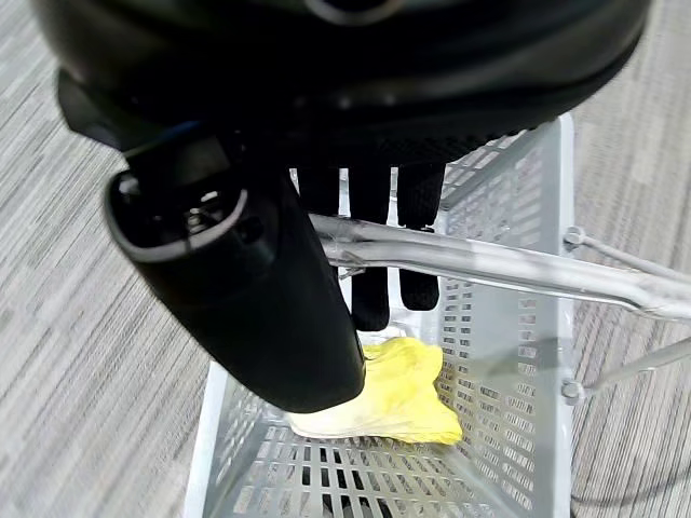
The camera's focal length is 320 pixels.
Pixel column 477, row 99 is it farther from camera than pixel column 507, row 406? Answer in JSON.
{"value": false}
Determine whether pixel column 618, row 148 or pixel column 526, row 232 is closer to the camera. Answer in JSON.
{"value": "pixel column 526, row 232"}
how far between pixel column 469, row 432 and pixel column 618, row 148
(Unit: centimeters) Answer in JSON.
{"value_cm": 70.1}
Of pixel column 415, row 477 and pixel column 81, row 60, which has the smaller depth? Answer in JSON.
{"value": "pixel column 81, row 60"}
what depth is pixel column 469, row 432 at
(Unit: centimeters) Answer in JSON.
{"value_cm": 35.8}
